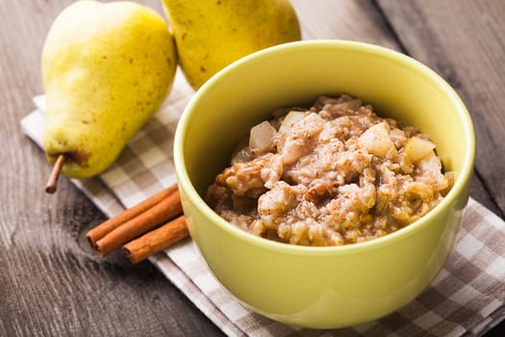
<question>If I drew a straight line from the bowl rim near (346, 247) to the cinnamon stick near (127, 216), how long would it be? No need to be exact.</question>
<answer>18 cm</answer>
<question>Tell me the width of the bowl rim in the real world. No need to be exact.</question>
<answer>14 cm</answer>
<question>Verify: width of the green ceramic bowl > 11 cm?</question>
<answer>yes</answer>
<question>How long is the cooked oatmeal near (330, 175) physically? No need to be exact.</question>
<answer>11 cm</answer>
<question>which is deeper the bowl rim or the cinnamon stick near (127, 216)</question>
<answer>the cinnamon stick</answer>
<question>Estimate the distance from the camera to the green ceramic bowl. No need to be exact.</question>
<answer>52 cm</answer>
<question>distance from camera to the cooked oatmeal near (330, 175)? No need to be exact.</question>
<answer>56 cm</answer>
